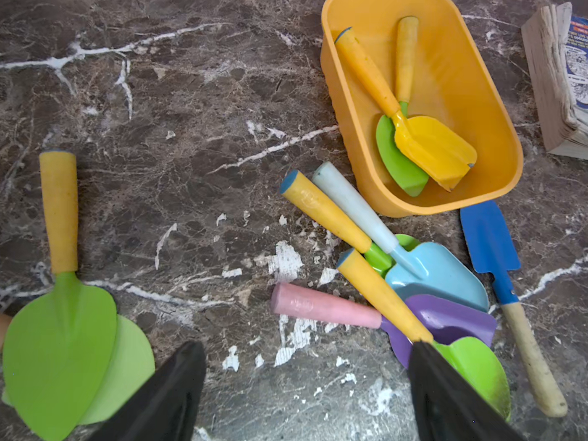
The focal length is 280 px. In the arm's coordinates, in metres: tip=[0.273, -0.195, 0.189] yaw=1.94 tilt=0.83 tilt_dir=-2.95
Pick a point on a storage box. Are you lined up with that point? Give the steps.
Storage box: pixel (468, 71)
Spot straight below the gripper: (268, 323)
Gap right in the image ≈ 0.203 m
Gap up in the image ≈ 0.241 m
Image right, in the arm's axes = (cos(yaw), sin(yaw)) = (cos(1.94), sin(1.94)) = (-0.361, 0.933)
Image up, in the arm's axes = (-sin(yaw), cos(yaw)) = (-0.933, -0.361)
Move = gap right × image right + gap up × image up = 0.203 × (-0.361, 0.933) + 0.241 × (-0.933, -0.361) = (-0.298, 0.102) m
Target = tip + move = (0.273, -0.195) + (-0.298, 0.102) = (-0.025, -0.093) m
Length of the move = √((-0.298)² + 0.102²) = 0.315 m
Lined up (within 0.02 m)? 0.315 ≥ 0.02, so no
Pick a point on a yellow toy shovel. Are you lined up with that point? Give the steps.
Yellow toy shovel: pixel (436, 150)
Spot straight below the gripper: (268, 323)
Gap right in the image ≈ 0.174 m
Gap up in the image ≈ 0.163 m
Image right, in the arm's axes = (cos(yaw), sin(yaw)) = (cos(1.94), sin(1.94)) = (-0.361, 0.933)
Image up, in the arm's axes = (-sin(yaw), cos(yaw)) = (-0.933, -0.361)
Move = gap right × image right + gap up × image up = 0.174 × (-0.361, 0.933) + 0.163 × (-0.933, -0.361) = (-0.215, 0.103) m
Target = tip + move = (0.273, -0.195) + (-0.215, 0.103) = (0.058, -0.092) m
Length of the move = √((-0.215)² + 0.103²) = 0.238 m
Lined up (within 0.02 m)? 0.238 ≥ 0.02, so no
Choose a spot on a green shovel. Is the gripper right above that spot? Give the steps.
Green shovel: pixel (395, 156)
Spot straight below the gripper: (268, 323)
Gap right in the image ≈ 0.128 m
Gap up in the image ≈ 0.157 m
Image right, in the arm's axes = (cos(yaw), sin(yaw)) = (cos(1.94), sin(1.94)) = (-0.361, 0.933)
Image up, in the arm's axes = (-sin(yaw), cos(yaw)) = (-0.933, -0.361)
Move = gap right × image right + gap up × image up = 0.128 × (-0.361, 0.933) + 0.157 × (-0.933, -0.361) = (-0.193, 0.063) m
Target = tip + move = (0.273, -0.195) + (-0.193, 0.063) = (0.080, -0.132) m
Length of the move = √((-0.193)² + 0.063²) = 0.203 m
Lined up (within 0.02 m)? 0.203 ≥ 0.02, so no
